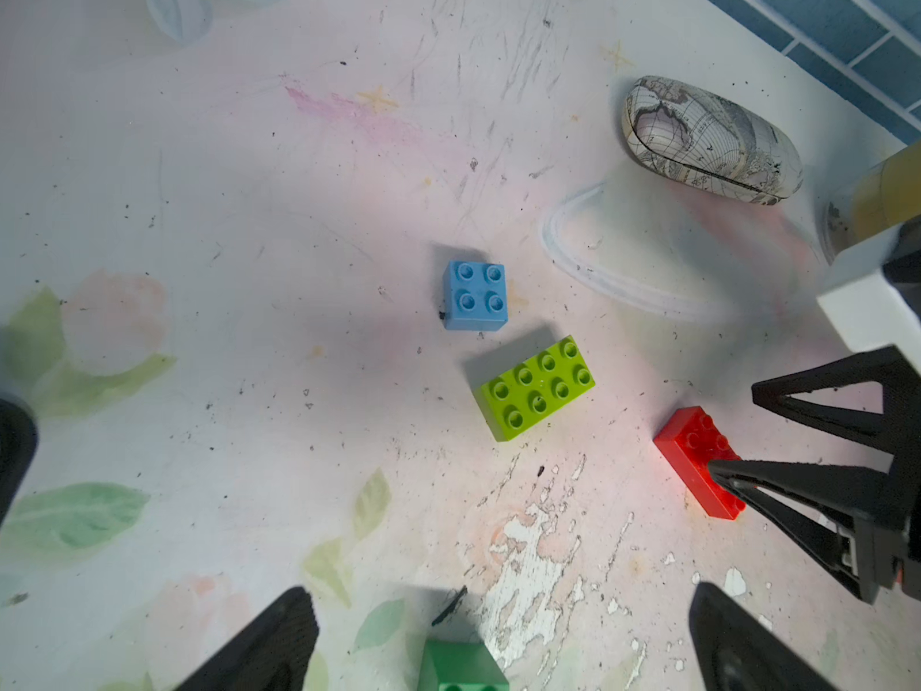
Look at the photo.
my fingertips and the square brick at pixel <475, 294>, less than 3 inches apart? no
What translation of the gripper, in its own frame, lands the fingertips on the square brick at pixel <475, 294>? left 0.6 inches, then up 1.0 inches, then forward 5.8 inches
